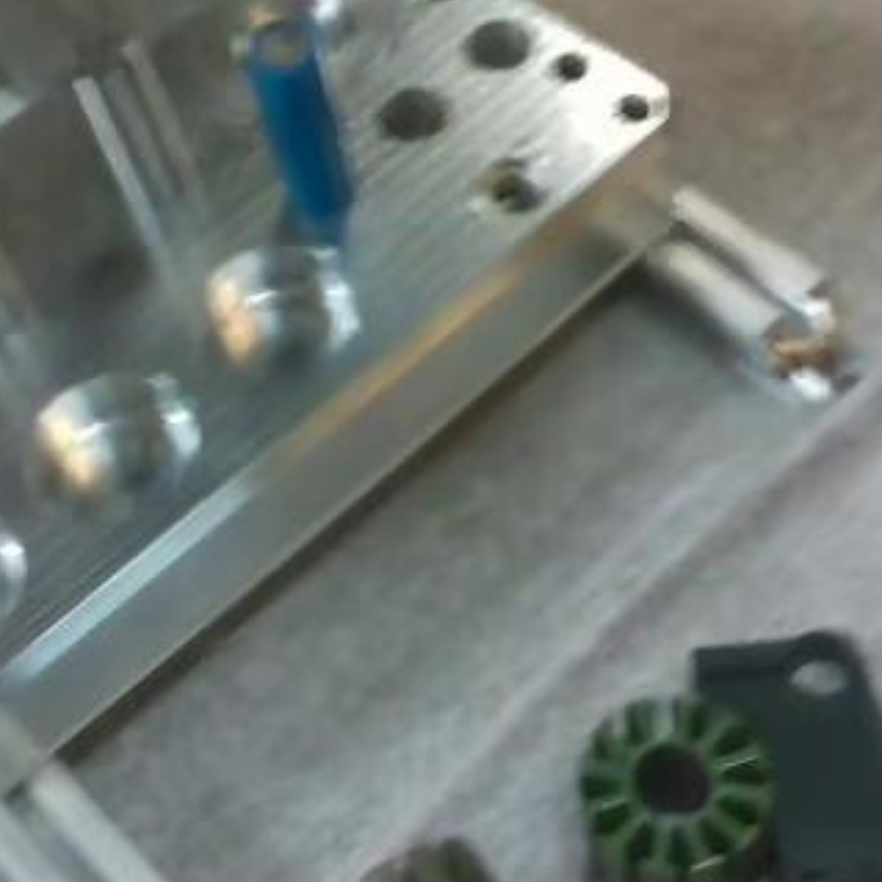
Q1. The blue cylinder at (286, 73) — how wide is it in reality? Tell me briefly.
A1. Something like 0.016 meters.

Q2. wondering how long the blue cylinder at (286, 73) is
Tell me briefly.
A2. Around 0.047 meters long.

